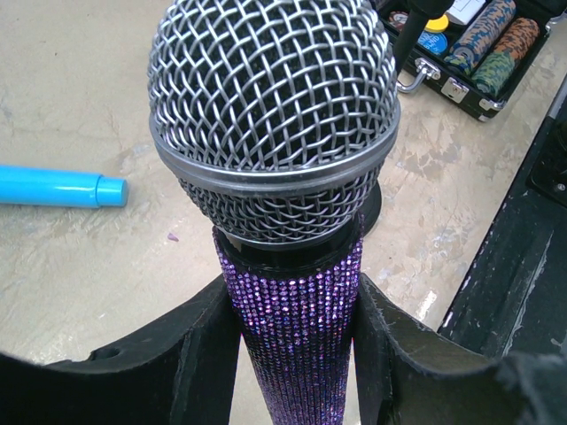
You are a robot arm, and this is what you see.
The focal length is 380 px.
Q1. Locate a glittery purple microphone with one point. Not visible? Then just say NOT_FOUND.
A1. (274,124)

Q2. Need to know the nearer one: pixel (243,235) or pixel (104,235).
A2. Pixel (243,235)

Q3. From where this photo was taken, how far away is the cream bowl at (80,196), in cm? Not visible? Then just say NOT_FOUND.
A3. NOT_FOUND

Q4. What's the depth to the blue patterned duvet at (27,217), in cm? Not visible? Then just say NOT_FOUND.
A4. NOT_FOUND

